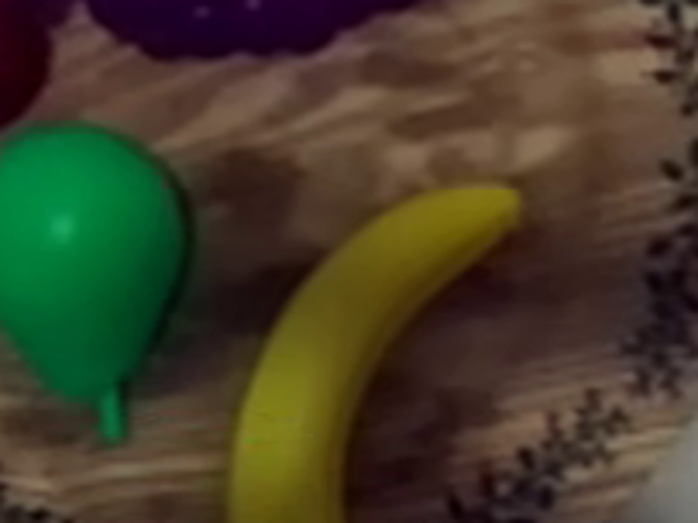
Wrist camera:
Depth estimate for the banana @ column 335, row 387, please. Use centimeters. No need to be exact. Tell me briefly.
Around 36 centimeters.

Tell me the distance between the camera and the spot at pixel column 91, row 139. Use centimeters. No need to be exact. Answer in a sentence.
The camera is 36 centimeters from the spot at pixel column 91, row 139.

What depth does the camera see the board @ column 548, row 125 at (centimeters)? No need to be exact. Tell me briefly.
It's 40 centimeters away.

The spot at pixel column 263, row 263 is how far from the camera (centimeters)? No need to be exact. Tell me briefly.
About 40 centimeters.

